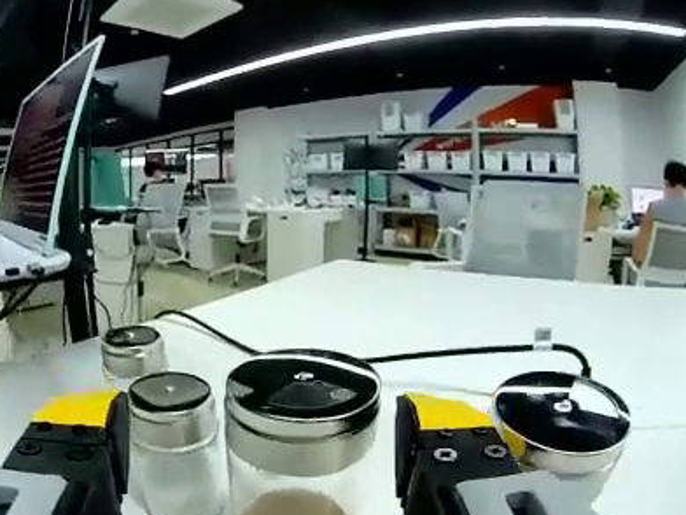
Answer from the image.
From the lens, the small jar near (175, 449) is about 144 millimeters away.
From the lens, the big jar near (301, 477) is about 102 millimeters away.
In this image, the depth of pixel (35, 172) is roughly 312 millimeters.
Of pixel (328, 223) and pixel (252, 407), the lower depth value goes to pixel (252, 407).
